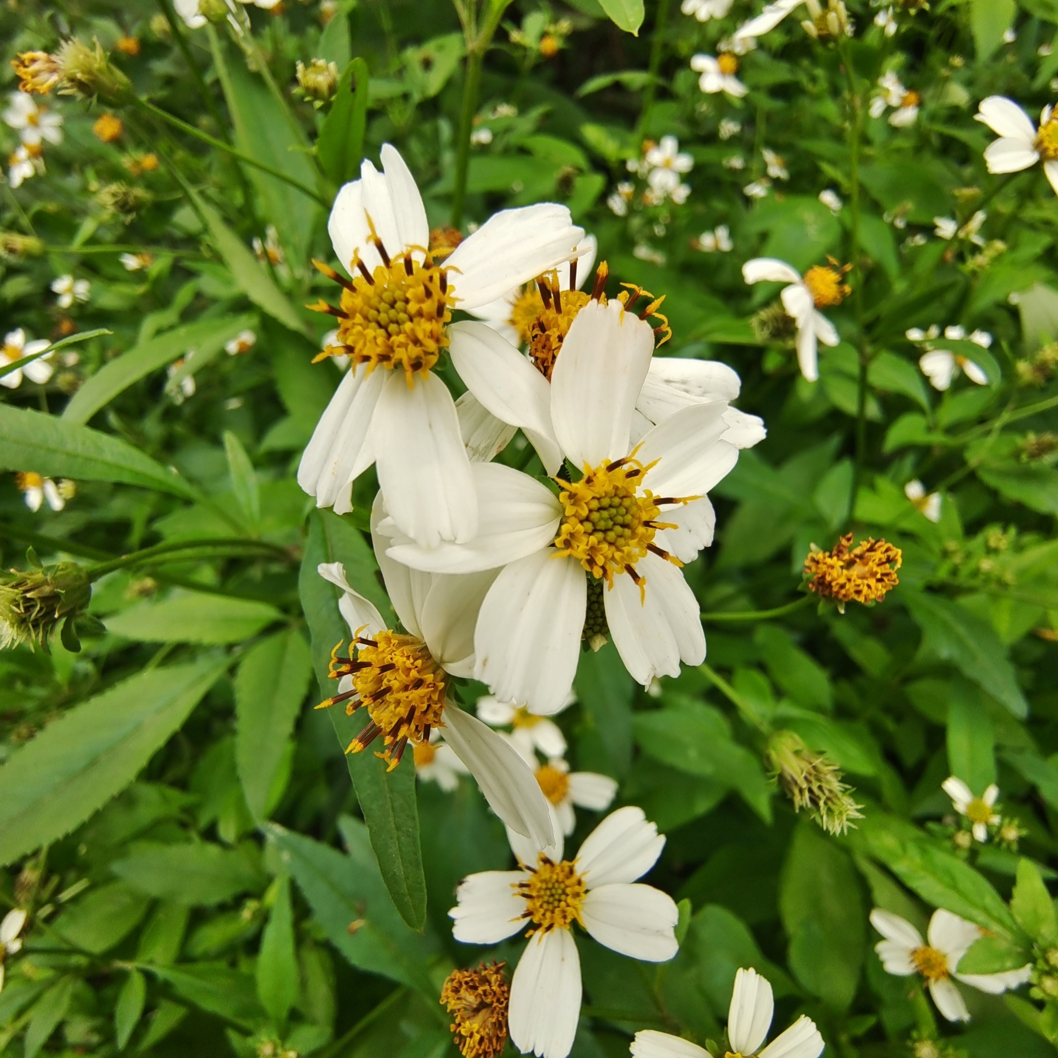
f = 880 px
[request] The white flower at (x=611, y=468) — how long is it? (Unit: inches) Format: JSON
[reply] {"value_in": 1.4}
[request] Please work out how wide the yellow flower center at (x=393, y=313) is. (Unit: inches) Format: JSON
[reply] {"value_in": 0.5}
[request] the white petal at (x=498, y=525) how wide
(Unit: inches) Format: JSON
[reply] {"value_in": 0.3}
